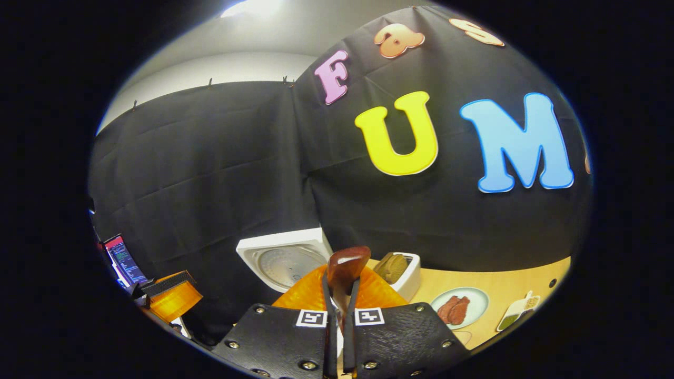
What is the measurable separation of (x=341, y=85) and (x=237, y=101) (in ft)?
2.85

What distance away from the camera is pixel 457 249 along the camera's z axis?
1.435ft

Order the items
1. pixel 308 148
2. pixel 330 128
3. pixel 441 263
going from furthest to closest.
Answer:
1. pixel 308 148
2. pixel 330 128
3. pixel 441 263

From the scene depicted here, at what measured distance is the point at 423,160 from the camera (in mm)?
470

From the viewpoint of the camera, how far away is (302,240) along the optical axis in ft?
1.03

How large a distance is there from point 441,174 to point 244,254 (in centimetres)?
59.5

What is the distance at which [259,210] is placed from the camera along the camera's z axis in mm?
925

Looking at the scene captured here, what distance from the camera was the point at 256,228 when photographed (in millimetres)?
900

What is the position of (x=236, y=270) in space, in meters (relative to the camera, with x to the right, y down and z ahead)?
(-0.621, 0.537, 0.785)

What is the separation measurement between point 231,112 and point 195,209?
2.560 ft

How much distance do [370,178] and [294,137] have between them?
60.4 cm

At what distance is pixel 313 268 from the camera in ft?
1.16

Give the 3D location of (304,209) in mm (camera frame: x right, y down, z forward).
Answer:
(-202, 114, 997)

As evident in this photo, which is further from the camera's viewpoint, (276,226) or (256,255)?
(276,226)

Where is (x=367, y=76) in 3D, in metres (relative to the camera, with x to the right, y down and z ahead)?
(0.114, -0.519, 0.504)

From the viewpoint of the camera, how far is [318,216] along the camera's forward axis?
1.03 metres

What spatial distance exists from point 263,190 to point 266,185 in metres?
0.05

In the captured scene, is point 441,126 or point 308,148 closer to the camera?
point 441,126

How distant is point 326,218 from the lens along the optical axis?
38.01 inches

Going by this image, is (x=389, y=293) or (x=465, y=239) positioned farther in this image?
(x=465, y=239)

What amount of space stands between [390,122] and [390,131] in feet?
0.11

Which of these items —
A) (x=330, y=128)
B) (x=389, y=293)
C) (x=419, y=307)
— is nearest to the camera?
(x=419, y=307)

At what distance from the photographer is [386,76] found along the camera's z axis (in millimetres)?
448
